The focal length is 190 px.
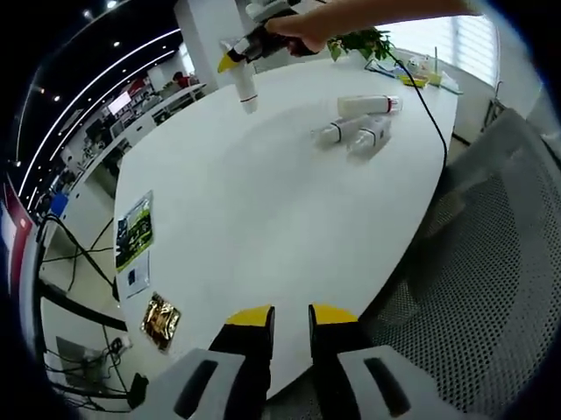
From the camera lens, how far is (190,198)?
27.0cm

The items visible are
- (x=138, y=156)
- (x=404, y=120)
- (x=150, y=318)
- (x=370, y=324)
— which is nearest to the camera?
(x=370, y=324)

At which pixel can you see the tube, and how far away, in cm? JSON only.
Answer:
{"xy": [246, 87], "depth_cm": 29.1}

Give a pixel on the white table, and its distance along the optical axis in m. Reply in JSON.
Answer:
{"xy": [263, 219], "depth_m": 0.217}

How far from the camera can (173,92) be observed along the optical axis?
8.397ft

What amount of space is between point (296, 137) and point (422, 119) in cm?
32.4

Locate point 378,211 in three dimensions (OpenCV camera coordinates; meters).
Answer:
(0.101, -0.012, 0.194)

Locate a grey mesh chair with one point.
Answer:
(491, 262)

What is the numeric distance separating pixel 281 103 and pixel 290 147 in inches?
9.93

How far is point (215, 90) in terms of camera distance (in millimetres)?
2034

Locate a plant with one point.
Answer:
(359, 39)

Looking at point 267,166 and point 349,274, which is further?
point 267,166

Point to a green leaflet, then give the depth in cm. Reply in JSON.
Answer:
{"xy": [134, 230], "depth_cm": 25.8}

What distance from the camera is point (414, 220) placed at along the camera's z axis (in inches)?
6.96

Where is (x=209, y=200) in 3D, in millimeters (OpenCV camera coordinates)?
(-119, -31, 256)

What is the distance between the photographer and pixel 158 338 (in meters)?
0.15

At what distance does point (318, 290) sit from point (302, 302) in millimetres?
18

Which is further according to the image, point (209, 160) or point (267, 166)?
point (209, 160)

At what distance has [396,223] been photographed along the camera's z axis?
180 mm

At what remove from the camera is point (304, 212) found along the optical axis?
212 millimetres

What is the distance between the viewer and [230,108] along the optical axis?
20.15 inches

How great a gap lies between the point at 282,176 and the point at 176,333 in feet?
0.80

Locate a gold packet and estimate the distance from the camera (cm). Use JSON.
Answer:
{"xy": [160, 321], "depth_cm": 15.9}
